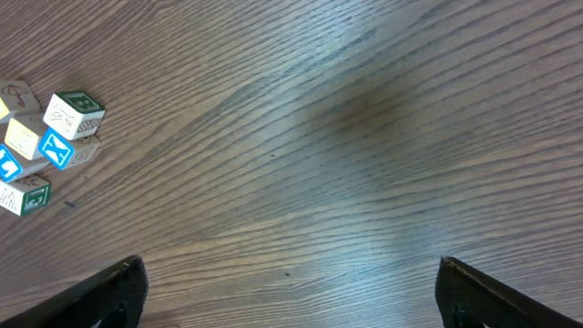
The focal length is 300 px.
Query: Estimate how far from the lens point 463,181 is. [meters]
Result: Somewhere near 0.237 m.
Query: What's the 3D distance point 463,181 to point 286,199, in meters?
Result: About 0.146 m apart.
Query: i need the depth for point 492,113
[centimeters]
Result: Close to 21.8 cm.
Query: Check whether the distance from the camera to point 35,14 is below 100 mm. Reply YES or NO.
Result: NO
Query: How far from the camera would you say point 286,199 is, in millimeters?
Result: Depth: 272 mm.
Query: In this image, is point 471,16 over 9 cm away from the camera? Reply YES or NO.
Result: YES
